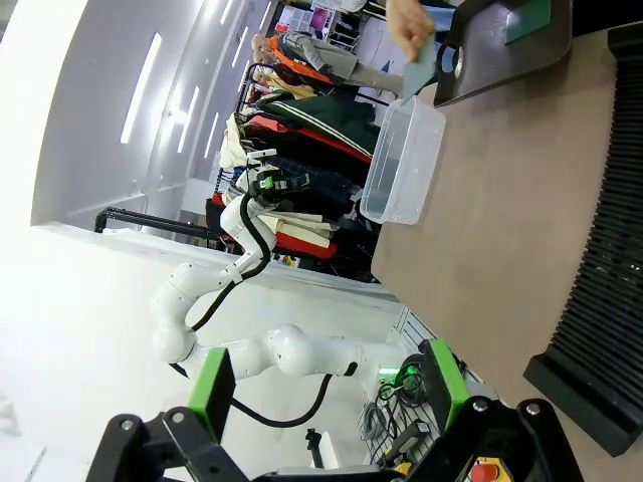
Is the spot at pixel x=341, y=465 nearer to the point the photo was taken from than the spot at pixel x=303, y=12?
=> Yes
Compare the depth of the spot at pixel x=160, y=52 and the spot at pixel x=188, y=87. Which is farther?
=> That's the spot at pixel x=188, y=87.
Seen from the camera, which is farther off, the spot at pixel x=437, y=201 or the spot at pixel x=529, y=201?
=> I think the spot at pixel x=437, y=201.
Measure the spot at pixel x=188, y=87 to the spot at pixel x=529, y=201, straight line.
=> Around 17 feet.
